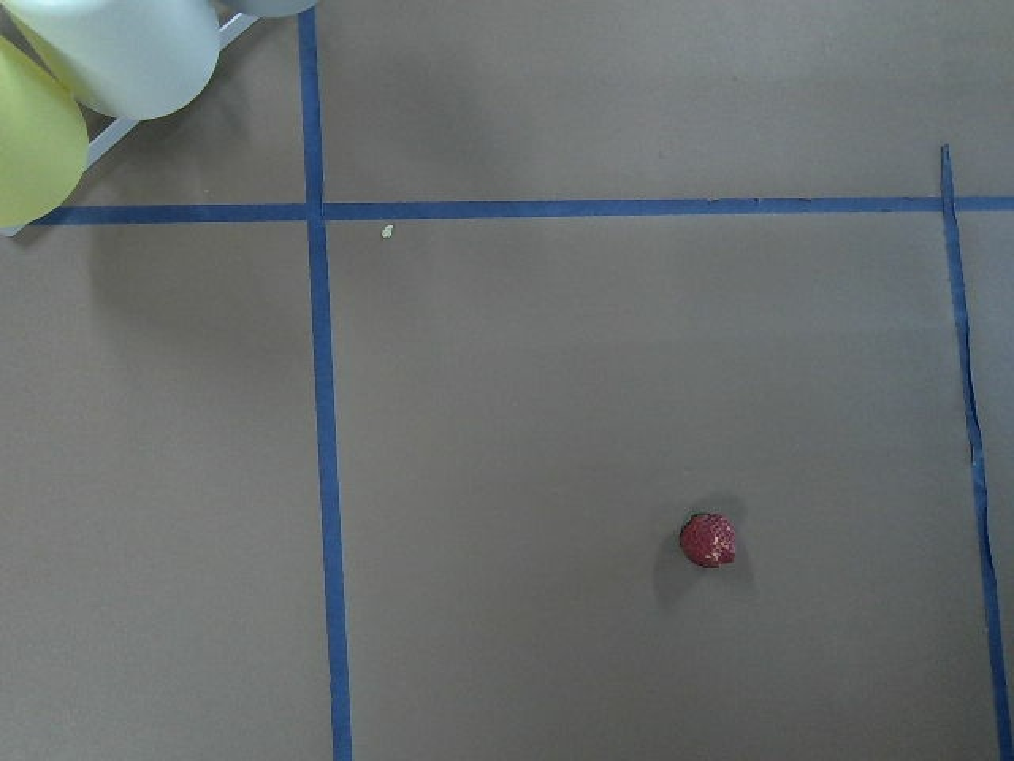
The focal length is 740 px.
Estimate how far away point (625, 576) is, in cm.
42.5
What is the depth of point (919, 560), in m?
0.457
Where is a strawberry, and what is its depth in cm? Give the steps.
Location: (709, 535)
Edge pixels: (680, 540), (734, 540)
Span in the image = 734 - 680 = 54 px
Physical span ~ 2.9 cm
Distance = focal length * physical span / span in the image = 740 * 2.9 / 54 = 39.7 cm
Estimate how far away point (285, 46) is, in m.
0.415
